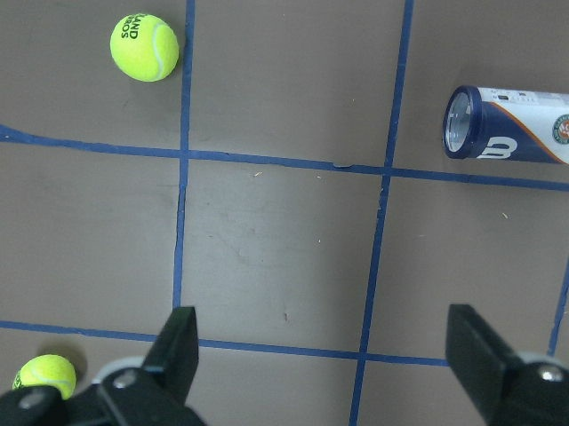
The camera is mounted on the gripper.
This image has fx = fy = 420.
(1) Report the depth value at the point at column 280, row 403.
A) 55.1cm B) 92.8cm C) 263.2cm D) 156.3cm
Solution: A
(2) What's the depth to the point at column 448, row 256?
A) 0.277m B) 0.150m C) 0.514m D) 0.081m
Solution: C
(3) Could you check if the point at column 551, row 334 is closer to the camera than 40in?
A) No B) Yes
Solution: B
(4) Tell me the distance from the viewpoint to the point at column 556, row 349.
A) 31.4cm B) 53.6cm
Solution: B
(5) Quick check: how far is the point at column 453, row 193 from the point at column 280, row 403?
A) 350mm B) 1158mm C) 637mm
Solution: A
